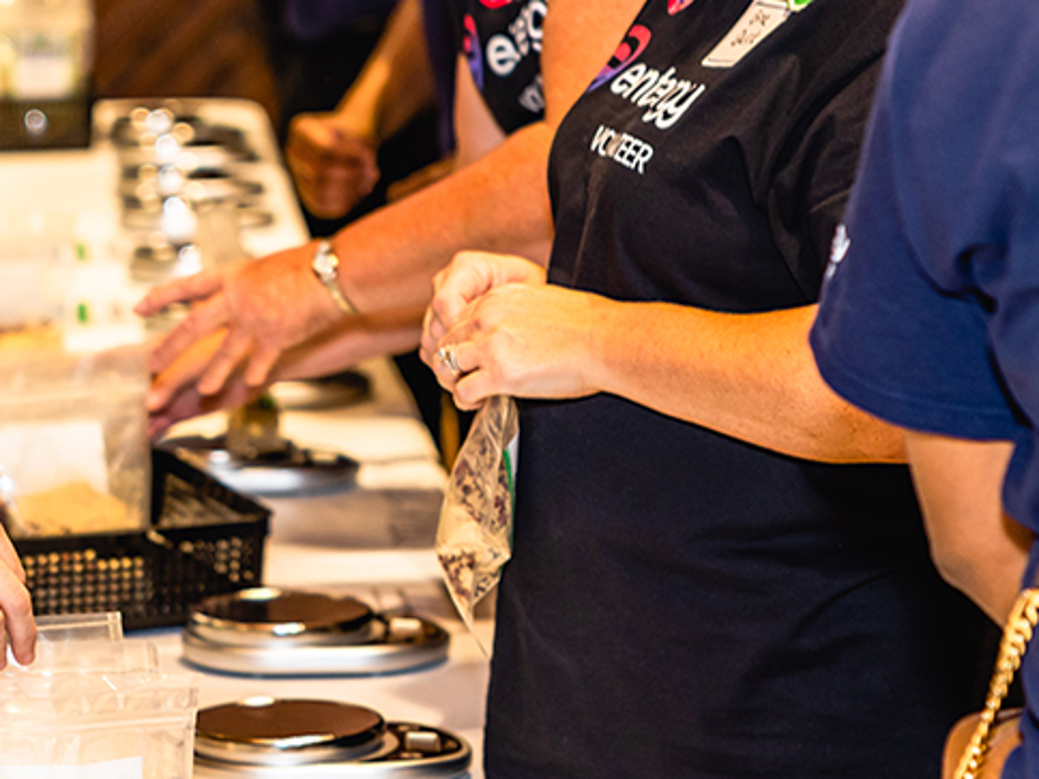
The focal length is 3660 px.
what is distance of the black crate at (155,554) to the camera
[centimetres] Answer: Approx. 264.4 cm
